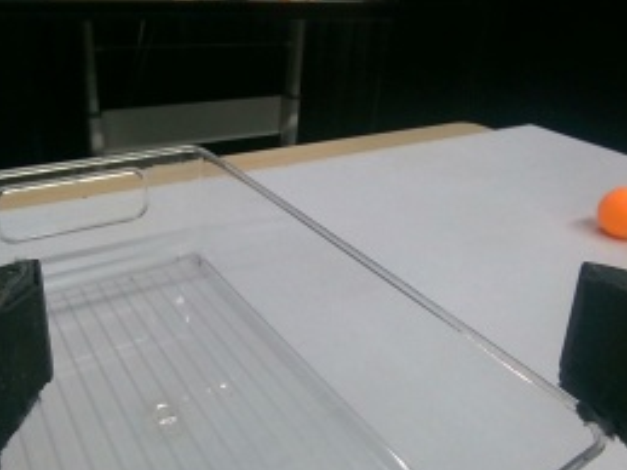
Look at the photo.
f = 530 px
In this image, which is closer: the tray seen at <231, 318> or the ball seen at <625, 211>? The tray
So how far away from us is the spot at pixel <412, 357> in this picture? Around 20.9cm
Find the difference in distance from the camera, the spot at pixel <332, 107> versus the spot at pixel <434, 265>. Around 194.8cm
How far into the scene is the spot at pixel <269, 129>, counting from the camera? Around 204.0cm
The spot at pixel <589, 439> vs the spot at pixel <228, 337>, which is nearer the lens? The spot at pixel <589, 439>
Say the depth of the spot at pixel <582, 88>. Around 81.4cm
